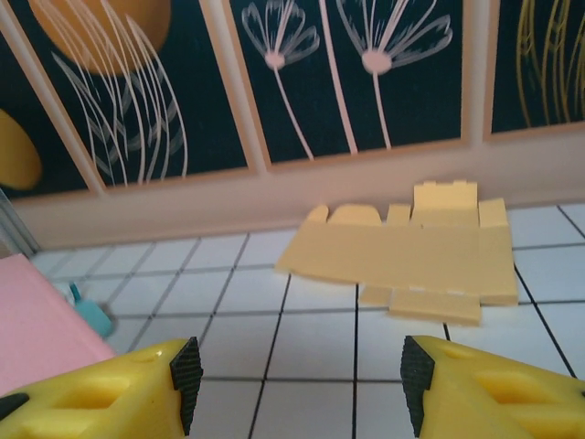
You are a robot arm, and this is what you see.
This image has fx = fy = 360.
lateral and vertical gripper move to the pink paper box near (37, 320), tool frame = left: 11.6 centimeters, down: 3.8 centimeters
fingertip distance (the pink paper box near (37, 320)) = 13.4 centimeters
